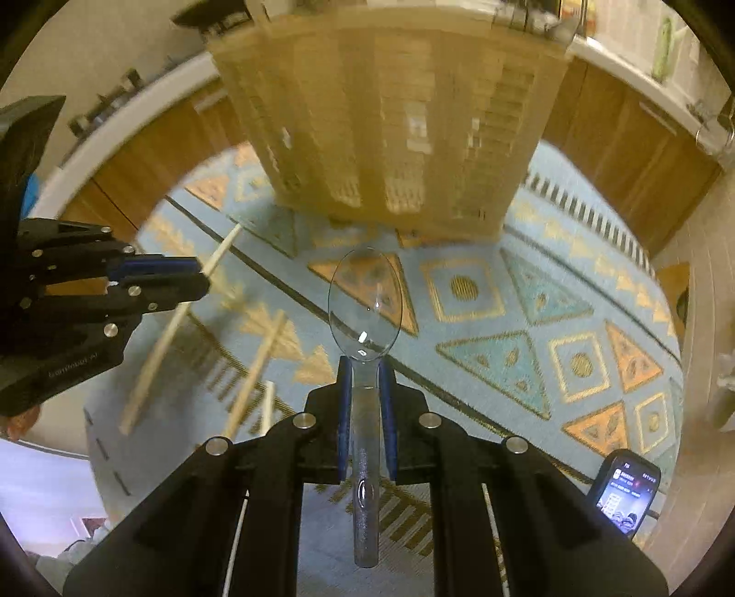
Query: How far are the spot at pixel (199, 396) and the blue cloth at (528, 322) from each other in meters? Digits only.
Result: 0.229
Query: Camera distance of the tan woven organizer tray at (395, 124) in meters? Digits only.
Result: 0.123
